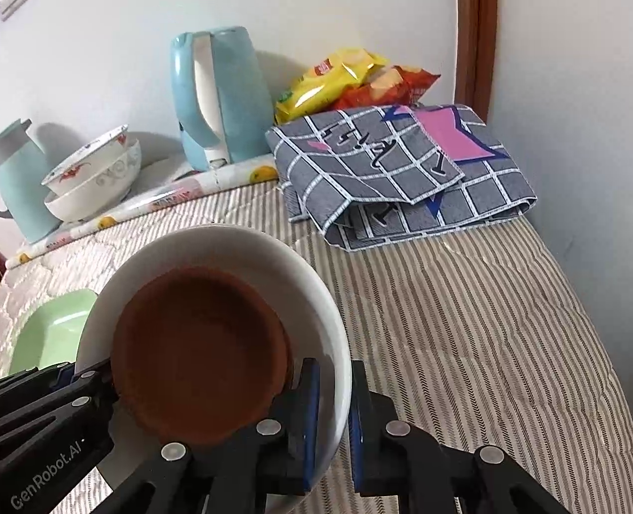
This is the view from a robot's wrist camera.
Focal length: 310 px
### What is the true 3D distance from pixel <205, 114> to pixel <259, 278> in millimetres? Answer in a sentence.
The estimated distance from pixel <259, 278> to pixel <205, 114> is 305 mm.

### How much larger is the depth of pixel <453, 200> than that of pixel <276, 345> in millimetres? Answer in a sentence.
In this image, pixel <453, 200> is behind pixel <276, 345> by roughly 188 mm.

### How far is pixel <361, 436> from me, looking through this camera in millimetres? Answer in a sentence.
The estimated depth of pixel <361, 436> from the camera is 71 mm.

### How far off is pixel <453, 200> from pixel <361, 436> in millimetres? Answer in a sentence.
The estimated distance from pixel <453, 200> to pixel <361, 436> is 285 mm.

